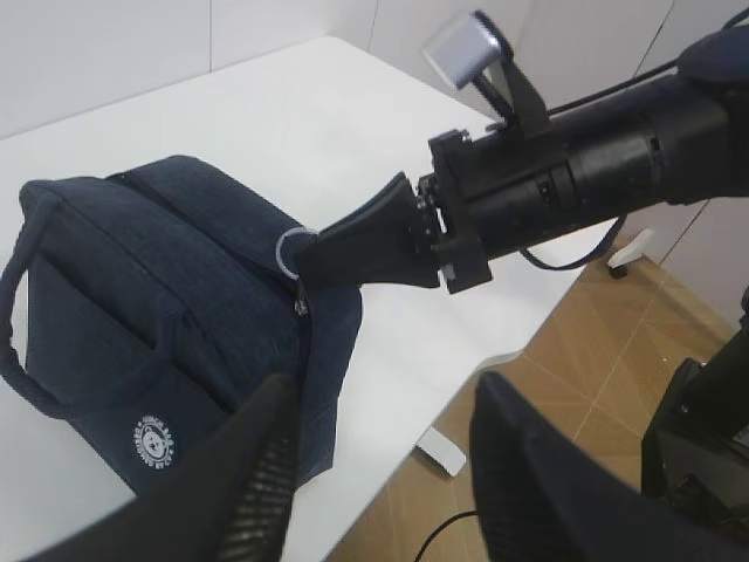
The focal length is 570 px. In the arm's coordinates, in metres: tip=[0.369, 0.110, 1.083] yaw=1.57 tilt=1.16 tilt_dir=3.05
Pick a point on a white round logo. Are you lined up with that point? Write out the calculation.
White round logo: at (157, 444)
Where the gripper would land if it went straight down: below the image
Gap right in the image ≈ -0.087 m
Gap up in the image ≈ 0.109 m
Image right, in the arm's axes = (cos(yaw), sin(yaw)) = (cos(1.57), sin(1.57)) = (0.001, 1.000)
Image up, in the arm's axes = (-sin(yaw), cos(yaw)) = (-1.000, 0.001)
Move = gap right × image right + gap up × image up = -0.087 × (0.001, 1.000) + 0.109 × (-1.000, 0.001) = (-0.109, -0.087) m
New position = tip + move = (0.369, 0.110) + (-0.109, -0.087) = (0.260, 0.023) m
Distance to move = √((-0.109)² + (-0.087)²) = 0.139 m
Lined up (within 0.02 m)? 0.139 ≥ 0.02, so no
